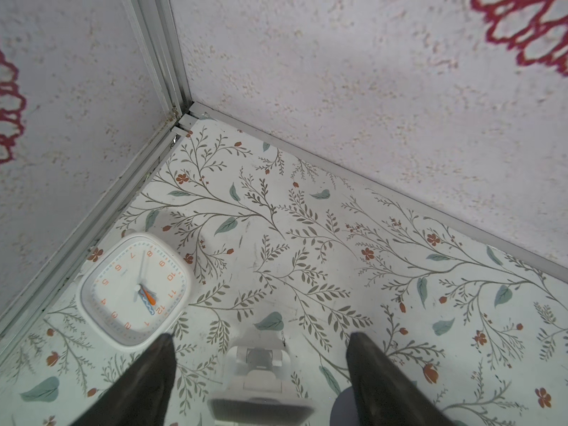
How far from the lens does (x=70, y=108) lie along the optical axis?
0.829ft

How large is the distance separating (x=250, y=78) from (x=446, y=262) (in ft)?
1.085

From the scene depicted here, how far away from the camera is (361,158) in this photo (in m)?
0.343

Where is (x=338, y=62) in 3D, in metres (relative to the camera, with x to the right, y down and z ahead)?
(0.056, -0.148, 0.253)

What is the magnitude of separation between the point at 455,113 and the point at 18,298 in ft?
1.731

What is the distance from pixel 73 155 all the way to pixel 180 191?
13.3 cm

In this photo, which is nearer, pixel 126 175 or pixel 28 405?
pixel 28 405

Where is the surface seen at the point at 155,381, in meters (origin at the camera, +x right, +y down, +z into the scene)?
(-0.037, 0.046, 0.067)

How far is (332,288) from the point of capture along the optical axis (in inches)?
11.01

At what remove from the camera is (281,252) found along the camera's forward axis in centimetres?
28.9

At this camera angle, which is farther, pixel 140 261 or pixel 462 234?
pixel 462 234

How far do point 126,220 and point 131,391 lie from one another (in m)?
0.275

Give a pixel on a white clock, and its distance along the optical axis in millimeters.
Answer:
(134,289), 220 millimeters

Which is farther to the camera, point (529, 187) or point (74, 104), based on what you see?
point (529, 187)

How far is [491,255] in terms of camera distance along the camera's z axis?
1.052 feet

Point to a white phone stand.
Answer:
(259, 364)

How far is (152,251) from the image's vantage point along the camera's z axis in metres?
0.235

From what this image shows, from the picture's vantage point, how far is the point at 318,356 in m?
0.251

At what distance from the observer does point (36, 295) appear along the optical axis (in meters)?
0.255
